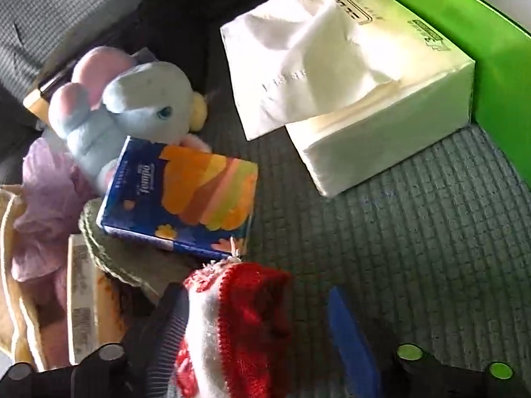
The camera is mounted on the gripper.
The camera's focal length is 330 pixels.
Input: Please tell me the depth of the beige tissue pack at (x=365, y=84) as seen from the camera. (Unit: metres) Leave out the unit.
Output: 0.125
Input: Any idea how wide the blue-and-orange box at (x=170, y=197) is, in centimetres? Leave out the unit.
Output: 7.4
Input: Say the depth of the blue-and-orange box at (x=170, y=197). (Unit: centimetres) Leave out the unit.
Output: 16.0
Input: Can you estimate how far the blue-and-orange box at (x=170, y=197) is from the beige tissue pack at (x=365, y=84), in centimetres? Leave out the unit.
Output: 10.6
